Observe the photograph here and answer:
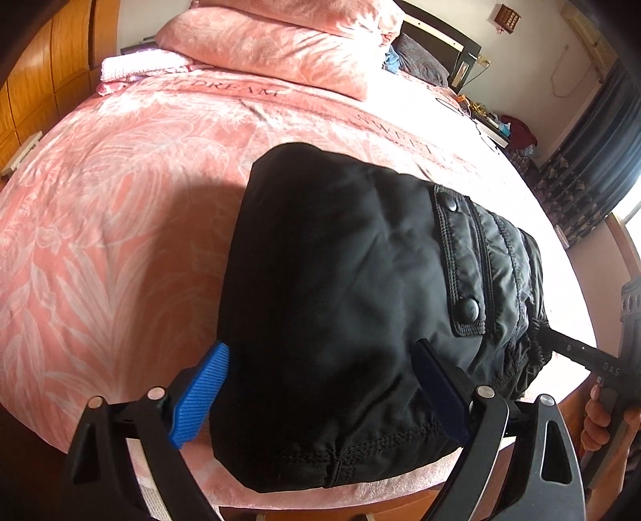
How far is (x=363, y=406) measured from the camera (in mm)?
98

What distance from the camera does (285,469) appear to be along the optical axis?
0.083m

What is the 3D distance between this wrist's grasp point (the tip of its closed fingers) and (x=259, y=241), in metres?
0.064

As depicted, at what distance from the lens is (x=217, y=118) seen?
311 mm

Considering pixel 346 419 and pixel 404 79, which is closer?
pixel 346 419

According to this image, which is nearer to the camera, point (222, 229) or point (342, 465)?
point (342, 465)

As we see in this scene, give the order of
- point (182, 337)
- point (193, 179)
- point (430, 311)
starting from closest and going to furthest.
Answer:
1. point (430, 311)
2. point (182, 337)
3. point (193, 179)

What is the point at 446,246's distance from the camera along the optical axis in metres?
0.143

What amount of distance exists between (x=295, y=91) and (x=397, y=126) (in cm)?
24.8

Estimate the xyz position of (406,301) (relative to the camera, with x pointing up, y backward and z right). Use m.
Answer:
(-0.015, -0.122, 0.045)

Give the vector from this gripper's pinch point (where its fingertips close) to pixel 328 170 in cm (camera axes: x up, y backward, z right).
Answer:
(10.2, -2.1, 0.5)

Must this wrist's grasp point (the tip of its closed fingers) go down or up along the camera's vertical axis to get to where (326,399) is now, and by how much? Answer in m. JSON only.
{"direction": "down", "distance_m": 0.021}

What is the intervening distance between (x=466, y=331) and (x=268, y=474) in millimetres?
135

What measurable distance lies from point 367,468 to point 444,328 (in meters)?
0.088

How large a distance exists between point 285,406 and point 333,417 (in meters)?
0.022

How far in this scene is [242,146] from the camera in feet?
0.945

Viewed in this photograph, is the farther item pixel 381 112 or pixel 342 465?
pixel 381 112

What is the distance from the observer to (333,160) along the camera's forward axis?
6.28 inches

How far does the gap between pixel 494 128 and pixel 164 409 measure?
222.5 centimetres

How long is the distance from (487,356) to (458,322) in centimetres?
3.9

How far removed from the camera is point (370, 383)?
0.338 feet

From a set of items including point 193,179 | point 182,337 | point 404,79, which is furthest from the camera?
point 404,79

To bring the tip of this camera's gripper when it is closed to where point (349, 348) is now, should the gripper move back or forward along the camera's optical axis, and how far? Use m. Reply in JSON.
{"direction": "back", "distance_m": 0.022}

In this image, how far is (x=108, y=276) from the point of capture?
6.29 inches

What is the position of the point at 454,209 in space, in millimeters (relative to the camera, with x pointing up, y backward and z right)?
(46, -158, 99)

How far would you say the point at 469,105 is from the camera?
113.8 cm

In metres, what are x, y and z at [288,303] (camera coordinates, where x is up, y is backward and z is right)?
(-0.014, -0.114, -0.015)
